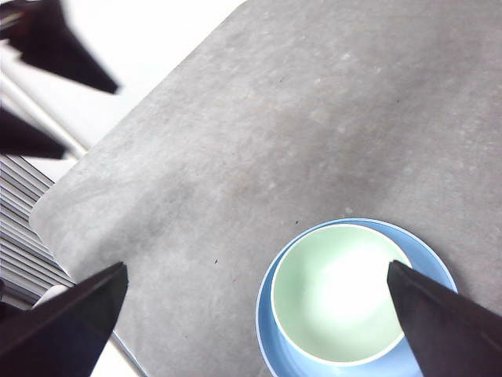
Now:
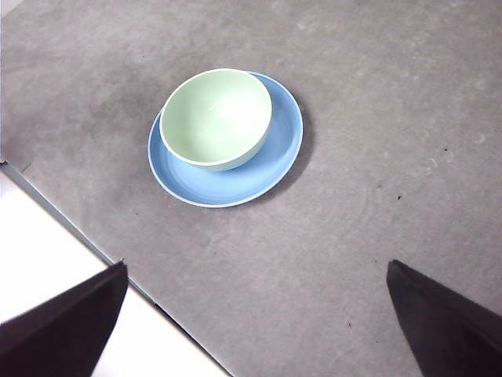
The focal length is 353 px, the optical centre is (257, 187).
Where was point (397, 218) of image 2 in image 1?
hidden
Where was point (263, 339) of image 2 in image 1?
out of view
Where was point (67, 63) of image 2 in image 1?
[133, 187]
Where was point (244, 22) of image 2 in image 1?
[286, 133]
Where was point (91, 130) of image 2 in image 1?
[149, 248]
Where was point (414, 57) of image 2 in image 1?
[468, 147]
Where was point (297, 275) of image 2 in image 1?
out of view
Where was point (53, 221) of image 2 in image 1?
[109, 345]
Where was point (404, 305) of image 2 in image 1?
on the gripper
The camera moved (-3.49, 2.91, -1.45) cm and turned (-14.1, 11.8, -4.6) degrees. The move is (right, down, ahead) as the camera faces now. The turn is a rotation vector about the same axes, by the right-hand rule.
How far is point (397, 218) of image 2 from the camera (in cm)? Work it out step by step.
Same point in image 1: hidden, so can't triangulate
Depth by eye ≈ 38.7 cm
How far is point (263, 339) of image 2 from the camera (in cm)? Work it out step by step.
Same point in image 1: out of view, so can't triangulate
Depth by eye ≈ 36.1 cm
